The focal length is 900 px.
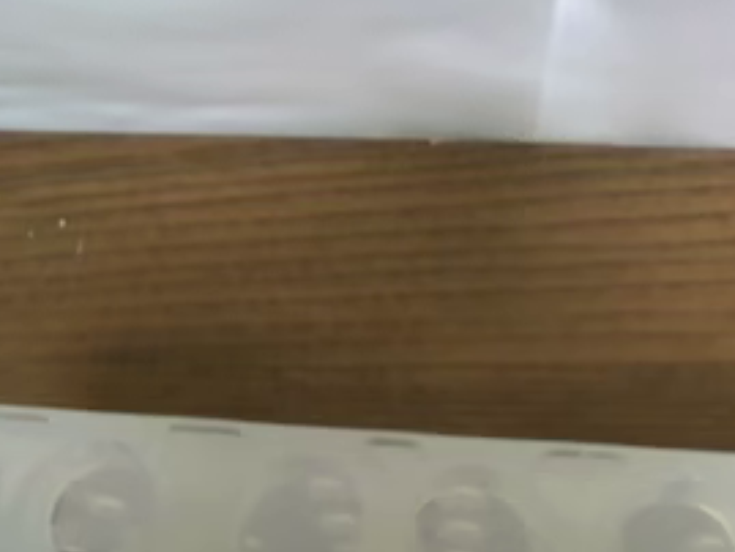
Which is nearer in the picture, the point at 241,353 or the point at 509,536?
the point at 509,536

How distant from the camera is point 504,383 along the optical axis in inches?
9.54

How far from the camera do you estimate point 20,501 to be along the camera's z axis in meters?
0.139

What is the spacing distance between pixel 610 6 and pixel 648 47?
0.019 meters

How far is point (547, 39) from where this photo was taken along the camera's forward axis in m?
0.255

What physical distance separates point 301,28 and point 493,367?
11.0 centimetres

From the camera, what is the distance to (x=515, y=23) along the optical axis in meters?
0.251

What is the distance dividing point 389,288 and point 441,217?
0.098 feet

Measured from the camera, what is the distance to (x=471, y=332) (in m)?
0.252

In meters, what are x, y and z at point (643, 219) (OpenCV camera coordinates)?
(0.085, -0.017, 0.271)

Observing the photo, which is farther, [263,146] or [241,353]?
[263,146]

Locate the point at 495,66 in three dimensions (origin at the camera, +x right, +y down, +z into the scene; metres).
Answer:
(0.038, -0.060, 0.264)

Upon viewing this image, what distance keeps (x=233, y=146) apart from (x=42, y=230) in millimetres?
65

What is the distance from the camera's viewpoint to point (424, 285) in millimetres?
262

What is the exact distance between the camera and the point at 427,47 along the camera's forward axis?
262 millimetres

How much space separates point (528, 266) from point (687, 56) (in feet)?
0.244

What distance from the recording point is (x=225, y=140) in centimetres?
30.0

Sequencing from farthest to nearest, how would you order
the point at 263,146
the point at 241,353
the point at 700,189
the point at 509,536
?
1. the point at 263,146
2. the point at 700,189
3. the point at 241,353
4. the point at 509,536

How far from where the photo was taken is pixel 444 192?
280 millimetres

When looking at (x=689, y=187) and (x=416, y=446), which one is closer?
(x=416, y=446)

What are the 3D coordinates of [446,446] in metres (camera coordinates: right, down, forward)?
(0.013, 0.027, 0.139)

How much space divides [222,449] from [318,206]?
0.148 meters

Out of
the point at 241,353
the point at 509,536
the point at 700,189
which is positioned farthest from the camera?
the point at 700,189
